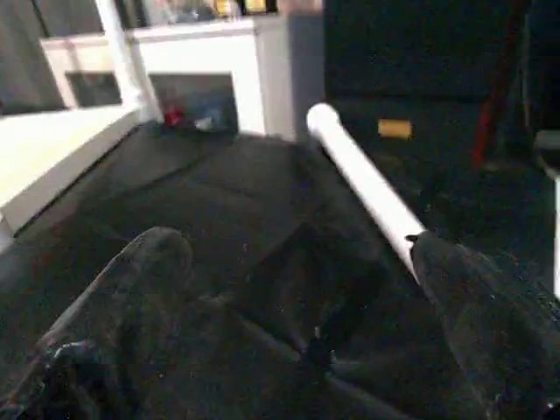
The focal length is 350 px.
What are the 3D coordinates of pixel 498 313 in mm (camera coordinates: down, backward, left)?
(21, -68, -44)

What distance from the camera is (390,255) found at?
0.907ft

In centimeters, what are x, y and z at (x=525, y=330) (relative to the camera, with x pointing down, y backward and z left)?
(2.2, -6.3, -4.6)

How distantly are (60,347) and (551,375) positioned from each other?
81mm

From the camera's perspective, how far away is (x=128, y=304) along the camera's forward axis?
0.214 ft

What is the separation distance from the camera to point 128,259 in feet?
0.248

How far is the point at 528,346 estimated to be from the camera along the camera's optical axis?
6.2 cm

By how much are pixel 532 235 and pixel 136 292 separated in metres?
0.338

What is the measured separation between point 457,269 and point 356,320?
0.158m

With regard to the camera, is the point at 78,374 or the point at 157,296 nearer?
the point at 78,374

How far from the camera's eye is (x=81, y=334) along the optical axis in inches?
2.24

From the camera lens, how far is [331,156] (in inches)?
16.87

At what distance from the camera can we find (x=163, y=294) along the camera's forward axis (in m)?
0.077

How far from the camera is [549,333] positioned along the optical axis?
2.35 inches
